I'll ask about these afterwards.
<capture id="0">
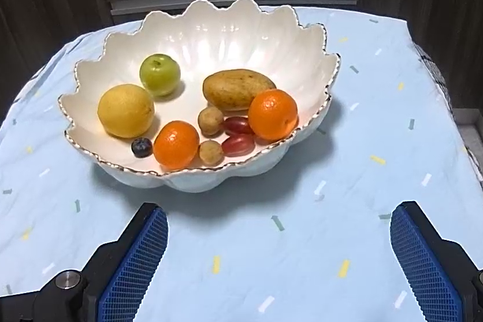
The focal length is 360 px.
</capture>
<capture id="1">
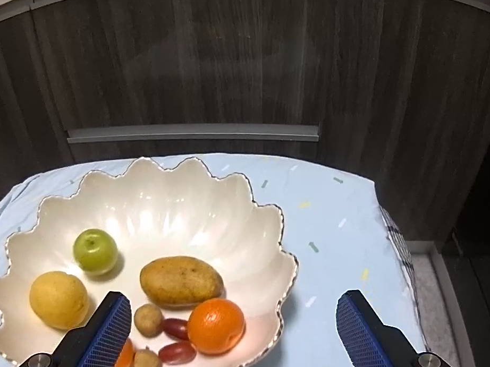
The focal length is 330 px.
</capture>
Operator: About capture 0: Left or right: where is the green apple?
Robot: Left
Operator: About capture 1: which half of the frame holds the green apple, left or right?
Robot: Left
